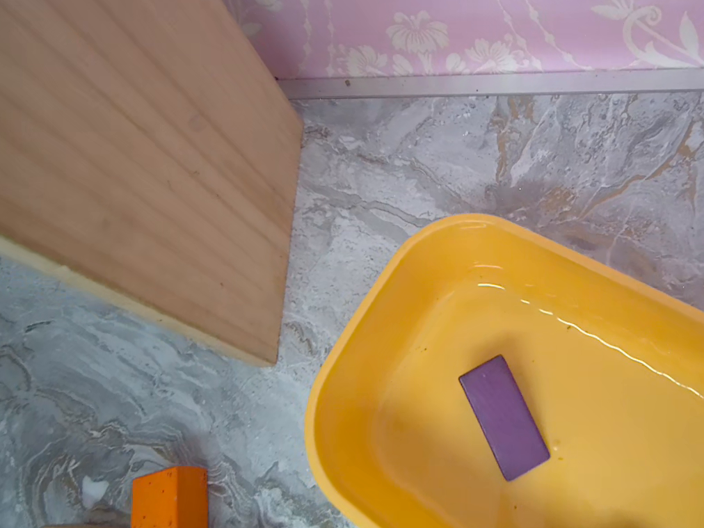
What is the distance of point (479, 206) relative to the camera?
34.0 cm

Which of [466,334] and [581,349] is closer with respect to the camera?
[581,349]

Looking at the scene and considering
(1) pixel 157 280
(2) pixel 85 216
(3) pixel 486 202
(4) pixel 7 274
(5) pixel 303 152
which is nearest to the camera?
(2) pixel 85 216

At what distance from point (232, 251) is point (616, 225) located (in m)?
0.252

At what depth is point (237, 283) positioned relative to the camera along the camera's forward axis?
321mm

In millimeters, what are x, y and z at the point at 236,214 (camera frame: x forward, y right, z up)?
(330, -68, 28)

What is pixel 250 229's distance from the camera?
1.124ft

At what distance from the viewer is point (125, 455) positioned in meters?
0.365

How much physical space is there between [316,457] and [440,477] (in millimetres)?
81

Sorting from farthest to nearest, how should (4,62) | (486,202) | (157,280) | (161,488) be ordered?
(486,202)
(161,488)
(157,280)
(4,62)

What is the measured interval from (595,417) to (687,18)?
281 mm

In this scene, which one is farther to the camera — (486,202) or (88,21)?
(486,202)

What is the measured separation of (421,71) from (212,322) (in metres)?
0.277

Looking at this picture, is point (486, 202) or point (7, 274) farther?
point (7, 274)

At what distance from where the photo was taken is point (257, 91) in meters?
0.371

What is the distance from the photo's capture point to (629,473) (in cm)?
22.9

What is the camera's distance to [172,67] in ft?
0.953

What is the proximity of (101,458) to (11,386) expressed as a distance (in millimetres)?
109

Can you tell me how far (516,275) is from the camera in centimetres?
28.1

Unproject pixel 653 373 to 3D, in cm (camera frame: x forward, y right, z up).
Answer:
(24.1, 17.7, -6.0)

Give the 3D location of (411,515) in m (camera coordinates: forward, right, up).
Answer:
(0.247, 0.033, -0.128)

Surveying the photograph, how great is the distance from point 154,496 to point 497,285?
240 millimetres

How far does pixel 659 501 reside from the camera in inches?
8.57
